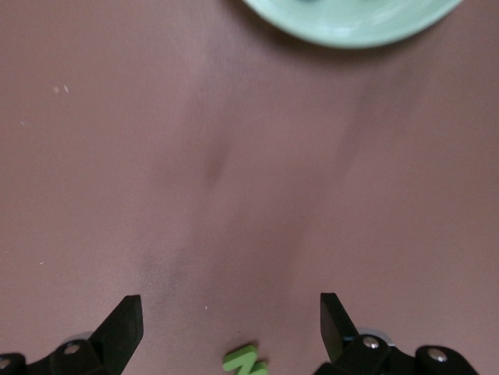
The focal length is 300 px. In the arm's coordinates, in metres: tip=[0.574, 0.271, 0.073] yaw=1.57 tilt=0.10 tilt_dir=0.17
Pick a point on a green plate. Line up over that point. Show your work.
Green plate: pixel (345, 23)
Spot straight below the gripper: (234, 241)
Offset right in the picture: about 0.076 m
Offset up in the picture: about 0.156 m
Picture right, in the arm's axes = (cos(yaw), sin(yaw)) = (cos(1.57), sin(1.57)) = (0.001, 1.000)
Picture up, in the arm's axes = (-sin(yaw), cos(yaw)) = (-1.000, 0.001)
Move = offset right * picture right + offset up * picture up = 0.076 * (0.001, 1.000) + 0.156 * (-1.000, 0.001) = (-0.156, 0.076) m
Target = tip + move = (0.574, 0.271) + (-0.156, 0.076) = (0.418, 0.347) m
Length of the move = sqrt((-0.156)^2 + 0.076^2) = 0.174 m
Lined up already (within 0.02 m)? 0.174 >= 0.02, so no
